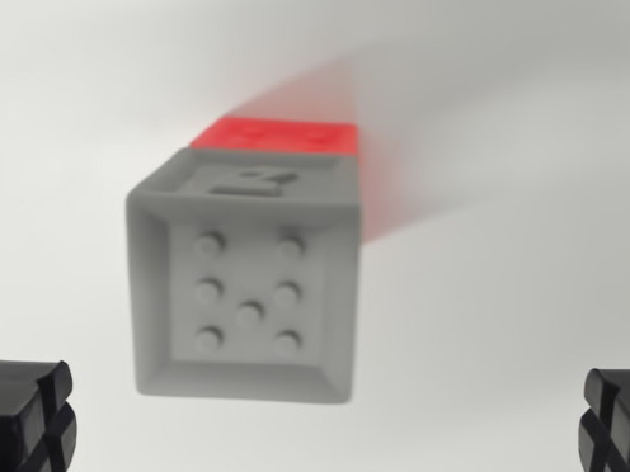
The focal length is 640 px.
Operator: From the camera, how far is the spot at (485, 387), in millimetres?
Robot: It's 284 millimetres away.
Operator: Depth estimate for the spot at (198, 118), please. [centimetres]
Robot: It's roughly 25.3 centimetres from the lens.
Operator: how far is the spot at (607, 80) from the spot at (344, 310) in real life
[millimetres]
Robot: 152 millimetres
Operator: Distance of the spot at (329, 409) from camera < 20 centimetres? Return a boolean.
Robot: False
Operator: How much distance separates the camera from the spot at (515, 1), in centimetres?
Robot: 23.3 centimetres or so.
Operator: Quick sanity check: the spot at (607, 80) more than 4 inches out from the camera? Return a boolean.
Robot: True
